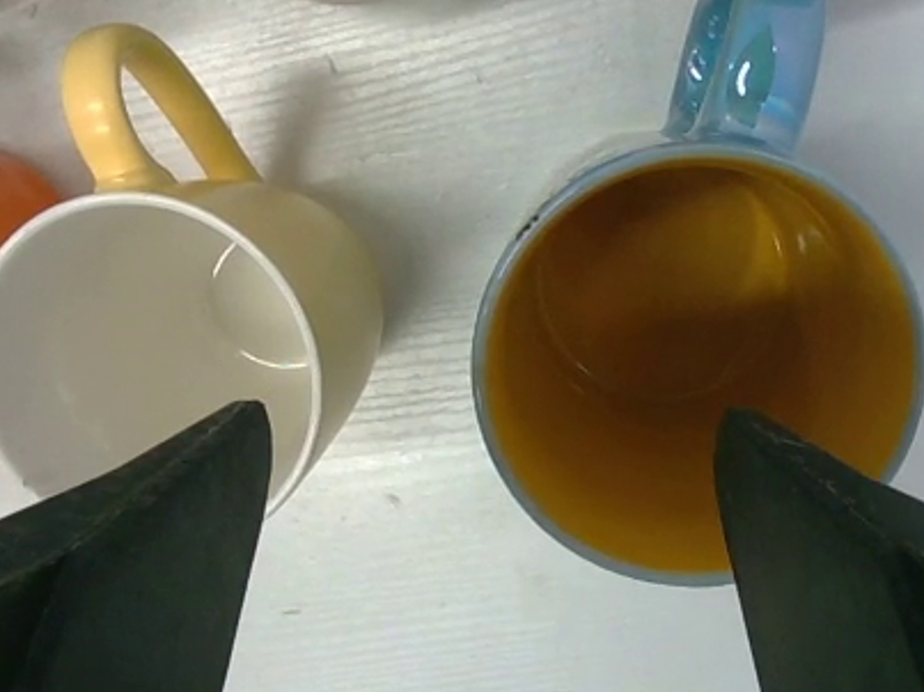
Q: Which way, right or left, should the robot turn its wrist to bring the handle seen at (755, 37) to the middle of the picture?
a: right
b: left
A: a
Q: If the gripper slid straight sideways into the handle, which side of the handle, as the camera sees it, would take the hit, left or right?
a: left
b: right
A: a
